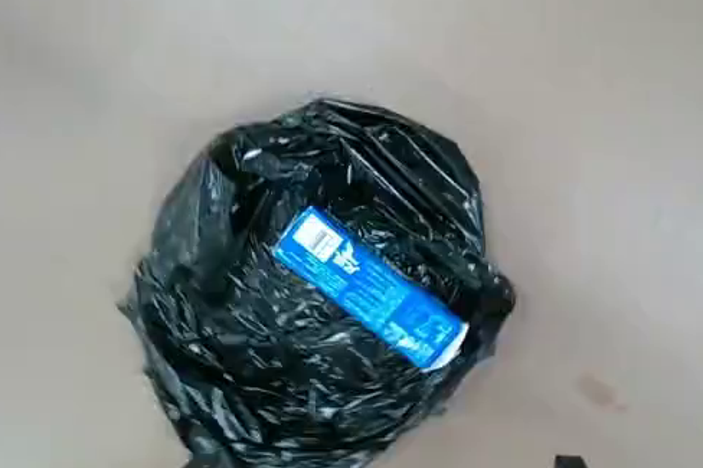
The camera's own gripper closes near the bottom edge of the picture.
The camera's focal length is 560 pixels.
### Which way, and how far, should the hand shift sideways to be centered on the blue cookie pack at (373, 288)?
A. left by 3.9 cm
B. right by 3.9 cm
A.

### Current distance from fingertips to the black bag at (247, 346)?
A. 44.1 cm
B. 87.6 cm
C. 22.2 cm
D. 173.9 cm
A.

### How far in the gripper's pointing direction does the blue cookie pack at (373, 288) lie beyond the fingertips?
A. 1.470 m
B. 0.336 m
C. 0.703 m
B.

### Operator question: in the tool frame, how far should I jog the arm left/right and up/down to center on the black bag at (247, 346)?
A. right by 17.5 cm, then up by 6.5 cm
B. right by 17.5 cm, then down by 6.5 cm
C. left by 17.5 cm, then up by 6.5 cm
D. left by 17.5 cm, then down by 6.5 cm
D.

